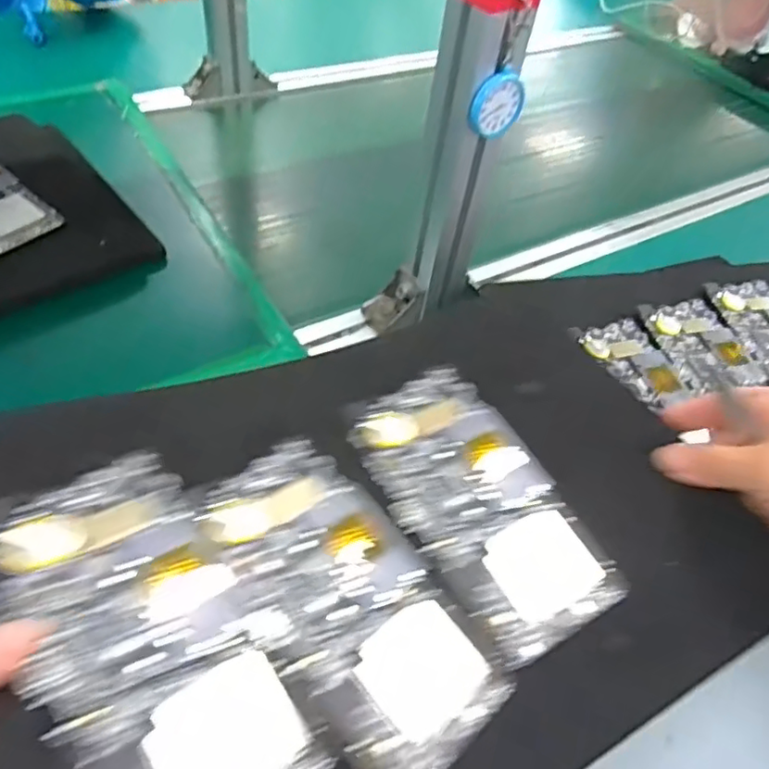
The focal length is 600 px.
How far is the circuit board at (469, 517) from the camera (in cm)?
31.1
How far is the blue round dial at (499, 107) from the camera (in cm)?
38.8
